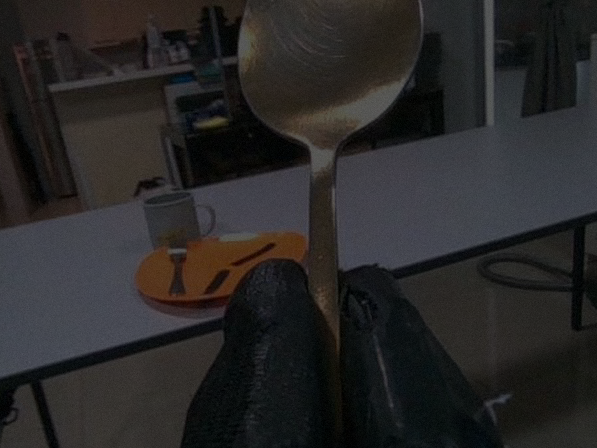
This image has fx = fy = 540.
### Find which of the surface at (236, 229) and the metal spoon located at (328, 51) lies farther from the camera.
The surface at (236, 229).

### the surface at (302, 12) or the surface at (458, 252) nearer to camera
The surface at (302, 12).

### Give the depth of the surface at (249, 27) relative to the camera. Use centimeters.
13.3 centimeters.

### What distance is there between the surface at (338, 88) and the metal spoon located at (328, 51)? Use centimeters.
1.0 centimeters.

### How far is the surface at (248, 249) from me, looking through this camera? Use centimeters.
68.2 centimeters.

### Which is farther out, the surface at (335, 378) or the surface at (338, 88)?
The surface at (338, 88).

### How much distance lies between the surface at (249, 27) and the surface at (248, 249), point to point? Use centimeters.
55.8 centimeters.

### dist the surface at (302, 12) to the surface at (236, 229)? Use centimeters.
67.4 centimeters.

